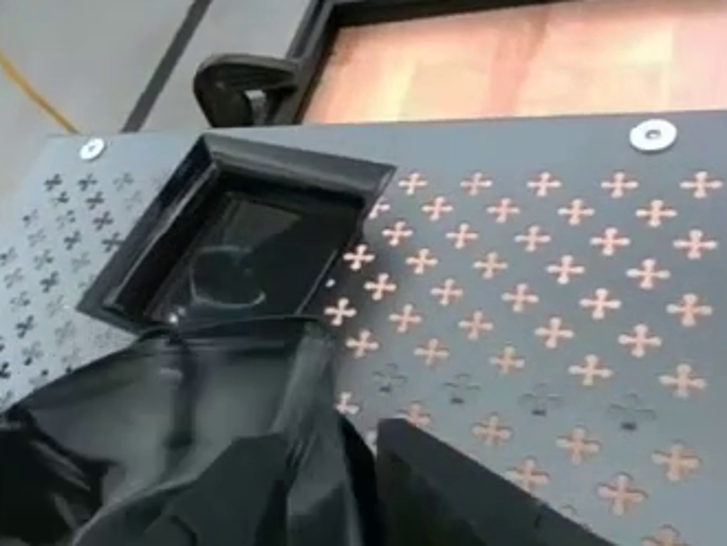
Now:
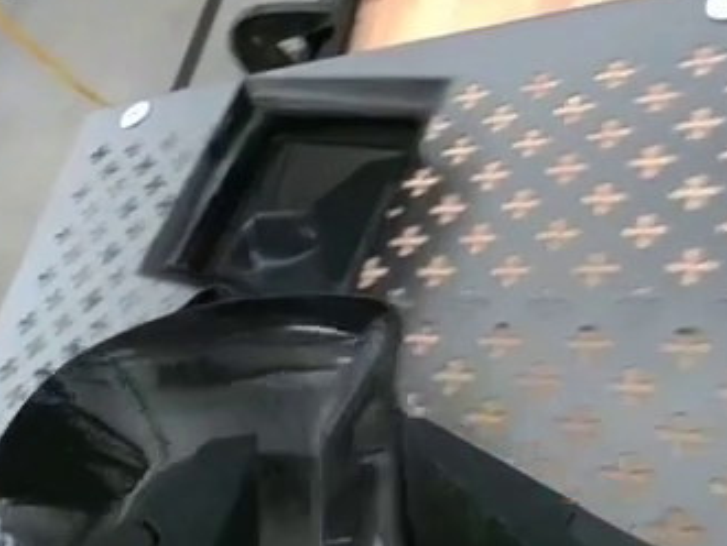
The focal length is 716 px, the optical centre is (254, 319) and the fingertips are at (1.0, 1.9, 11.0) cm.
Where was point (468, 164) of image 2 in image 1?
[403, 246]
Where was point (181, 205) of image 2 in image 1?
[127, 246]
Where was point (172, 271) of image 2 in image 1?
[109, 310]
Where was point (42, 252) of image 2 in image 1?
out of view
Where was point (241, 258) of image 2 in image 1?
[181, 302]
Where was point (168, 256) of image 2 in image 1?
[108, 294]
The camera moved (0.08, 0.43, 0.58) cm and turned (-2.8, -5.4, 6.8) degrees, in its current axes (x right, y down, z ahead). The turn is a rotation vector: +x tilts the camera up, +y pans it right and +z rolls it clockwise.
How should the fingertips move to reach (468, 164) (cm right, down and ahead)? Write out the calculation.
In image 1: (403, 246)
Lens distortion: small
Corrected for the turn = (403, 246) rotated by (2.8, 5.4, -6.8) degrees = (464, 187)
Shift in y = 187 − 164 = 23 px
Pixels from centre = 187 − 319 = -132 px
Depth = (focal length × move down − pixels from centre × move ahead) / shift = (716 × 0.43 − (-132) × 0.58) / 23 = (307.88 − (-76.56)) / 23 = 384.44 / 23 = 16.7 cm
Right of the camera = (x − centre x) × depth / focal length = (468 − 254) × 16.7 / 716 = 5.0 cm
Down from the camera = (y − centre y) × depth / focal length = (164 − 319) × 16.7 / 716 = -3.6 cm
From the fingertips = (right, down, depth) − fingertips = (5.0, -3.6, 16.7) − (1.0, 1.9, 11.0) = (4.0, -5.5, 5.7) cm
Between the fingers? no
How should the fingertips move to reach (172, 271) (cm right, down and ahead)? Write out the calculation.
In image 1: (109, 310)
Lens distortion: small
Corrected for the turn = (109, 310) rotated by (2.8, 5.4, -6.8) degrees = (176, 288)
Shift in y = 288 − 271 = 17 px
Pixels from centre = 288 − 319 = -31 px
Depth = (focal length × move down − pixels from centre × move ahead) / shift = (716 × 0.43 − (-31) × 0.58) / 17 = (307.88 − (-17.98)) / 17 = 325.86 / 17 = 19.2 cm
Right of the camera = (x − centre x) × depth / focal length = (172 − 254) × 19.2 / 716 = -2.2 cm
Down from the camera = (y − centre y) × depth / focal length = (271 − 319) × 19.2 / 716 = -1.3 cm
From the fingertips = (right, down, depth) − fingertips = (-2.2, -1.3, 19.2) − (1.0, 1.9, 11.0) = (-3.2, -3.2, 8.2) cm
Between the fingers? no
